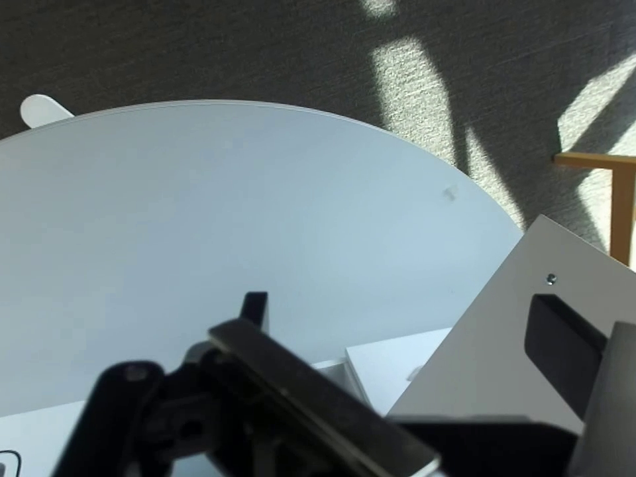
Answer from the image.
- Work out how far point <14, 214> is from the camera's viewpoint.
- 43.2 centimeters.
- The round-edged white platform at pixel <148, 231> and point <315, 382>: which is further from the camera?
- The round-edged white platform at pixel <148, 231>.
- Point <510, 146> from point <315, 382>, distance?
- 145.0 centimeters.
- how far point <561, 94> from the round-edged white platform at pixel <148, 231>
- 129.1 centimeters.
- In the actual world, point <138, 263> is how far from point <87, 160>?
- 11.1 centimeters.
- Depth of point <561, 94> from the viewer?
- 136.7 centimeters.
